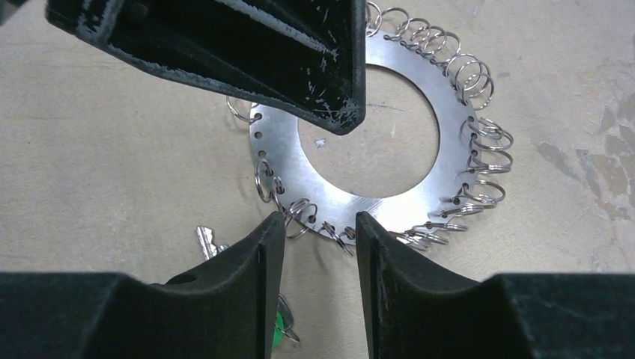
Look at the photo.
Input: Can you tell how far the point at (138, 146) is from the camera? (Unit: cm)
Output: 17.3 cm
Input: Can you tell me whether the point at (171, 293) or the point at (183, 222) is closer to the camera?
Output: the point at (171, 293)
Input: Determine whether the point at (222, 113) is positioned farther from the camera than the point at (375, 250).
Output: yes
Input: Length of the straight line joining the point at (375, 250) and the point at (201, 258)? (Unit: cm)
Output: 10.2 cm
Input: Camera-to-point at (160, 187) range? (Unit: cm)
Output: 16.9 cm
